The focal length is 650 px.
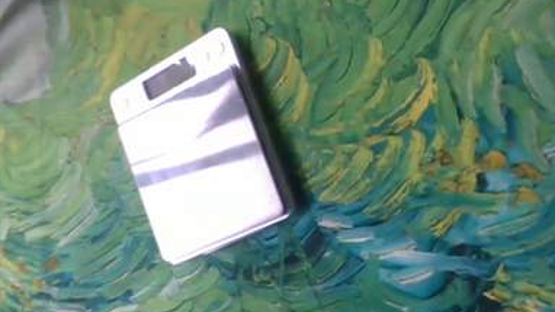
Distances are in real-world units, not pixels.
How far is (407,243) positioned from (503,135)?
0.258 feet

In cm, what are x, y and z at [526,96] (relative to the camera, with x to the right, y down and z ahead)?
(12.7, -3.0, 33.5)

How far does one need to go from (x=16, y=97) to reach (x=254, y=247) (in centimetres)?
23.7

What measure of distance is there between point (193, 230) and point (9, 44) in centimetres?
21.6

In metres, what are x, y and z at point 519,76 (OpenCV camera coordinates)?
(0.124, -0.041, 0.337)

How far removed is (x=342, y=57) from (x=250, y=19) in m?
0.068

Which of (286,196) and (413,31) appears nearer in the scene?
(413,31)

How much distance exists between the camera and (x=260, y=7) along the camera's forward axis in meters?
0.411

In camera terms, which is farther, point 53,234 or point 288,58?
point 53,234

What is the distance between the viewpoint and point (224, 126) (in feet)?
1.341

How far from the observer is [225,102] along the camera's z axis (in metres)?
0.408

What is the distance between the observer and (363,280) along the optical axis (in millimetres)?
382

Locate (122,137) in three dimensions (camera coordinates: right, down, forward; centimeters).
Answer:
(-10.5, -1.3, 45.0)

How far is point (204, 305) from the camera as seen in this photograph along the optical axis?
0.435 m

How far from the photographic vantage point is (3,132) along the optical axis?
0.529 m

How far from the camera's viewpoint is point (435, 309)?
0.361 m

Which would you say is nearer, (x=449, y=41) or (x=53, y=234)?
(x=449, y=41)

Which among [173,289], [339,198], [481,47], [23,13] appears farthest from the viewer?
[23,13]

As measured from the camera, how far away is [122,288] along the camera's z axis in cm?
47.5

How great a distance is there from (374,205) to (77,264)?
24.1 cm

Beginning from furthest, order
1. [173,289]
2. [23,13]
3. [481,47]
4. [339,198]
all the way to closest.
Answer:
[23,13], [173,289], [339,198], [481,47]

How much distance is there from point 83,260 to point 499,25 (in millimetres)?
332

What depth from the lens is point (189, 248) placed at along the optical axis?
0.427m
